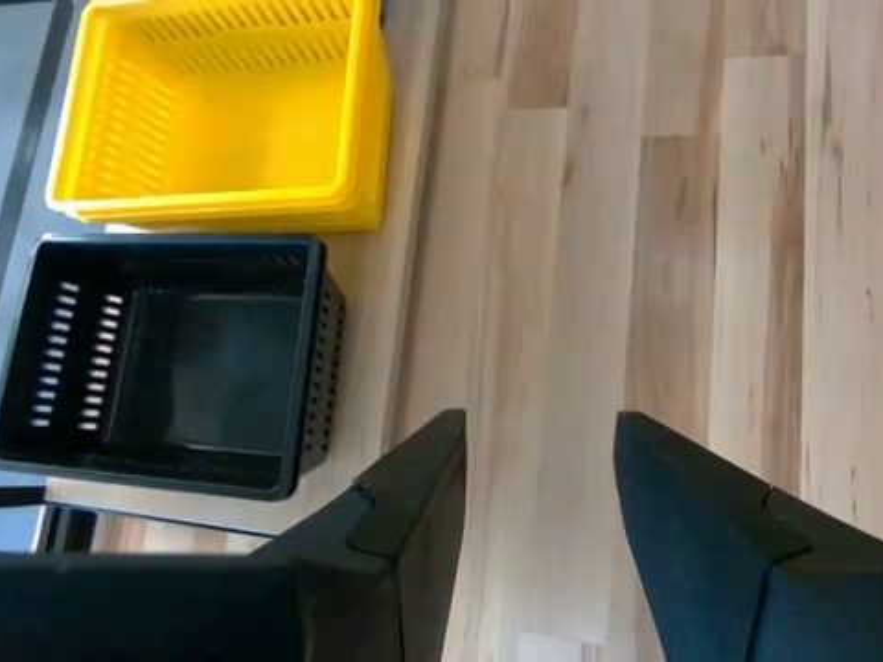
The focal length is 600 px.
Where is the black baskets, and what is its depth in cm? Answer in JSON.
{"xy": [162, 365], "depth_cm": 33.1}
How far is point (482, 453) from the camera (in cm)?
33.1
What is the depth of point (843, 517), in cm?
28.8
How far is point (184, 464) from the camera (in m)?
0.286
